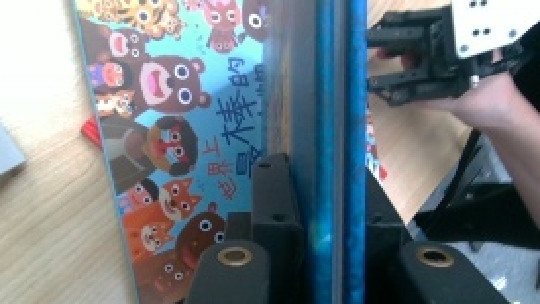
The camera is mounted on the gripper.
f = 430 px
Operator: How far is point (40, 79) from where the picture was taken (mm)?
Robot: Around 291 millimeters.
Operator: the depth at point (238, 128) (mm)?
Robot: Around 348 millimeters.
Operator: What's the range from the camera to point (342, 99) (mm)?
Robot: Around 73 millimeters.
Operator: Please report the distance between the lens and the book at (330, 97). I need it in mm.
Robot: Around 73 millimeters.
